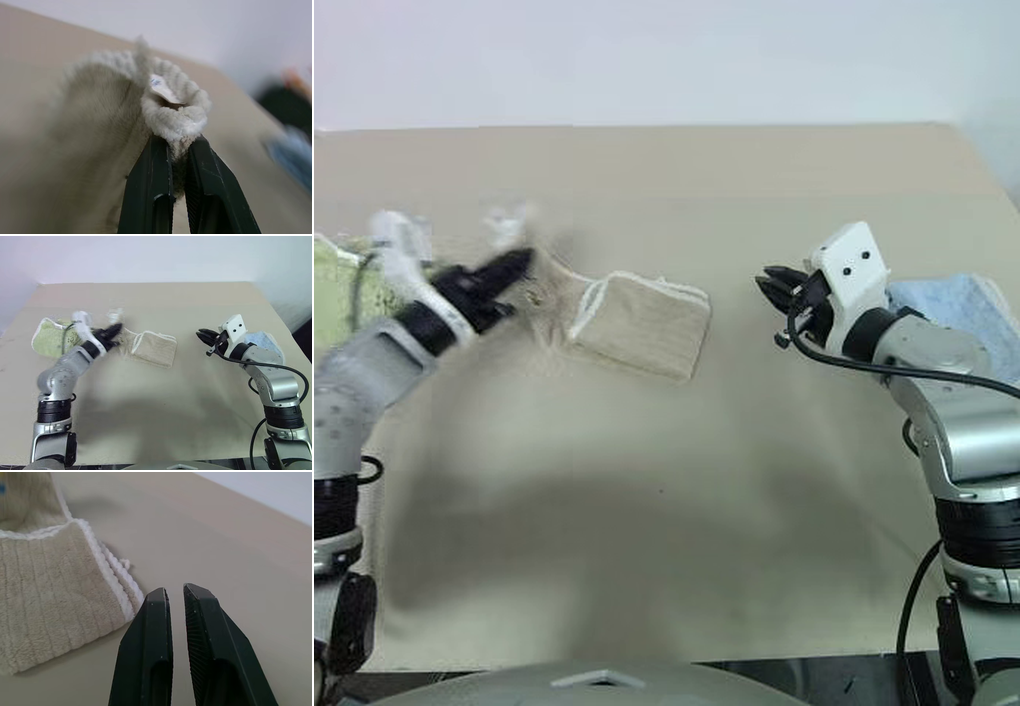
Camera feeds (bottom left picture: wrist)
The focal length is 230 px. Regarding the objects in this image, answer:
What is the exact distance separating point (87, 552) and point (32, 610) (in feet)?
0.21

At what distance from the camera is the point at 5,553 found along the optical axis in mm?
180

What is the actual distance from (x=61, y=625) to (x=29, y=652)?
2.6 cm

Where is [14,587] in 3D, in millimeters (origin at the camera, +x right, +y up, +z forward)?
(-106, 1, 166)

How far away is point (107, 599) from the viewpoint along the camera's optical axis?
0.17m

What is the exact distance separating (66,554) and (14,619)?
2.55 inches

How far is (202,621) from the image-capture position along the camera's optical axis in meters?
0.07

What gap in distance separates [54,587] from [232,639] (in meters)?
0.15

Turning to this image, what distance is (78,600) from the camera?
16.8cm

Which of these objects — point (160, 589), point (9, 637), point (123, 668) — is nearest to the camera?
point (123, 668)

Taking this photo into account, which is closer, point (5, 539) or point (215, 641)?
point (215, 641)

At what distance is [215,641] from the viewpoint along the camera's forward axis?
0.207 feet

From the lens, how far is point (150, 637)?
6.4 centimetres

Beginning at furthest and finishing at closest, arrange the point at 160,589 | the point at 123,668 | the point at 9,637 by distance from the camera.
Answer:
the point at 9,637 > the point at 160,589 > the point at 123,668

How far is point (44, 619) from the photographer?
15.8cm

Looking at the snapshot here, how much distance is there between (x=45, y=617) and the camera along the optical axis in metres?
0.16

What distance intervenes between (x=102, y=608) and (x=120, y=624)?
1.8cm

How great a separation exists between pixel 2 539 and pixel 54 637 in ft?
0.33

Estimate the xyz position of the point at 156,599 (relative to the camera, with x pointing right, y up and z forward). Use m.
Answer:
(0.000, -0.004, 0.077)

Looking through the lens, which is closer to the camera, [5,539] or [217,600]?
[217,600]

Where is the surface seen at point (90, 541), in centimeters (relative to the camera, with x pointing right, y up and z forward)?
(-5.7, 4.2, 19.7)

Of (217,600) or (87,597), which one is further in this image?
(87,597)

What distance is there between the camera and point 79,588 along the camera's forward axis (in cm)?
17.3
